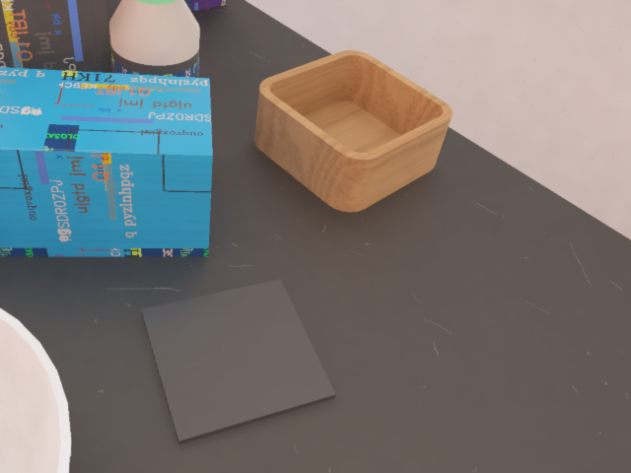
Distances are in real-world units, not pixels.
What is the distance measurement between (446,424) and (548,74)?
0.48 meters

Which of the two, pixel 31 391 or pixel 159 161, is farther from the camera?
pixel 159 161

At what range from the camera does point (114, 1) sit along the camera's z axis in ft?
1.78

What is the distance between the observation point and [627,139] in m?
0.64

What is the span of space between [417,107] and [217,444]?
0.26 metres

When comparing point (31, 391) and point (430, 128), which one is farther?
point (430, 128)

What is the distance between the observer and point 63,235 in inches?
12.93

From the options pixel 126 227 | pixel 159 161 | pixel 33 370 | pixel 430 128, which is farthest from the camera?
pixel 430 128

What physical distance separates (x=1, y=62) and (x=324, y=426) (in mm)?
260

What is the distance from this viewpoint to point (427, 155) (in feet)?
1.38

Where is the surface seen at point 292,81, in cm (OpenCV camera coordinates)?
(-1.5, -10.2, 42.5)

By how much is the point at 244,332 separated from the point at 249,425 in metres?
0.05

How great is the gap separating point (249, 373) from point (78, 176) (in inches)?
4.81

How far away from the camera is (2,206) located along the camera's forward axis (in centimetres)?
31.0

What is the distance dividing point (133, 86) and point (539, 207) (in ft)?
0.87

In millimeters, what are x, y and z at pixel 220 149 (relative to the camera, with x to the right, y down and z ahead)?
(-62, -57, 423)

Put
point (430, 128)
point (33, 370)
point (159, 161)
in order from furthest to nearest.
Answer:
point (430, 128) > point (159, 161) > point (33, 370)

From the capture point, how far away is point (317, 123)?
0.45 meters

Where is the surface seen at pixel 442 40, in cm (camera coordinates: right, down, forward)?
(14.4, -22.3, 73.8)

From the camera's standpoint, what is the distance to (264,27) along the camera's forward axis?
21.59 inches

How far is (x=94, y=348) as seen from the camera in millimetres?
304

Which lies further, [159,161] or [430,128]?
[430,128]

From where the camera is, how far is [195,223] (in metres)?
0.34
